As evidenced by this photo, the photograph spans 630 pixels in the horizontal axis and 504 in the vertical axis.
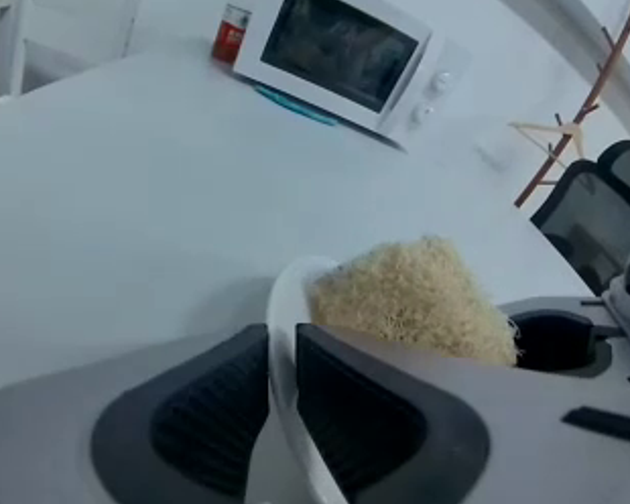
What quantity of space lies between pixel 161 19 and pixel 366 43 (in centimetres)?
76.4

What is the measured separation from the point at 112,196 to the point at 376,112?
0.54 metres

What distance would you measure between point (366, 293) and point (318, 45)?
1.735 ft

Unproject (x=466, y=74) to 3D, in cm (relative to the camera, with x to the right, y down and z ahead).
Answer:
(58.3, -62.7, 96.1)

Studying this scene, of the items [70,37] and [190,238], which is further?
[70,37]

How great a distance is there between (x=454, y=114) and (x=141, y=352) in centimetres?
125.2

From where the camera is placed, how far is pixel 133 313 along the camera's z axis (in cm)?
14.3

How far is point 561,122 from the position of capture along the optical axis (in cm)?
93.7

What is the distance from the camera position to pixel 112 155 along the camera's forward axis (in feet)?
0.69

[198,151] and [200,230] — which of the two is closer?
[200,230]

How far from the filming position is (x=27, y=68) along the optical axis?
0.56m

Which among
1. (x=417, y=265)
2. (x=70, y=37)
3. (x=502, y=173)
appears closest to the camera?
(x=417, y=265)

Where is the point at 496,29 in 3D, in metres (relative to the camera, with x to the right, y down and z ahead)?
(0.699, -0.765, 0.856)

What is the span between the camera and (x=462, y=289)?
139mm

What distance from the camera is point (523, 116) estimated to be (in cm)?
109.2

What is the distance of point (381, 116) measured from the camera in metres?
0.59

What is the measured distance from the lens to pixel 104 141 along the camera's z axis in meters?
0.22

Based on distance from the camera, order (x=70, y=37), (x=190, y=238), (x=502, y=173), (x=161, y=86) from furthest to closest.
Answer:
1. (x=502, y=173)
2. (x=70, y=37)
3. (x=161, y=86)
4. (x=190, y=238)

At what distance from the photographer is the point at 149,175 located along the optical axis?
21.7cm

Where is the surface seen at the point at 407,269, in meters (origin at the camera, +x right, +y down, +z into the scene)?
(0.040, 0.008, 0.134)

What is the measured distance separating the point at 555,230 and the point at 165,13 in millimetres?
1536

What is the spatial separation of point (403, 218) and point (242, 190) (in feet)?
0.69

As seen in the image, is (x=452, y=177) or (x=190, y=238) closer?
(x=190, y=238)
